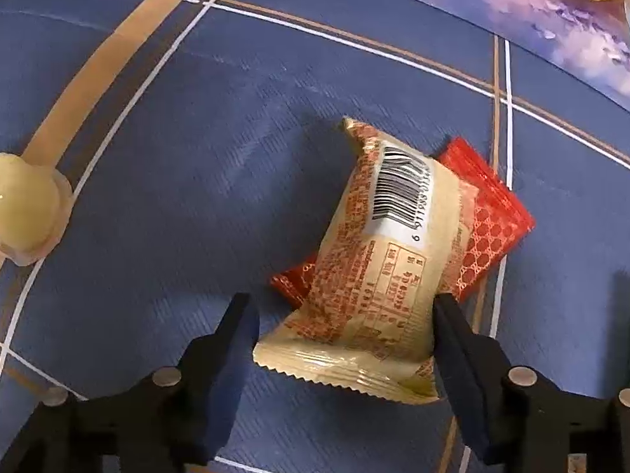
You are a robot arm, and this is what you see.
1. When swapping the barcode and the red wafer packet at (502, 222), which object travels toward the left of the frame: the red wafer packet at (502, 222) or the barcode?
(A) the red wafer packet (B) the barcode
A
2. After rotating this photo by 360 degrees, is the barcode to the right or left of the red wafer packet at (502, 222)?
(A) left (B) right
A
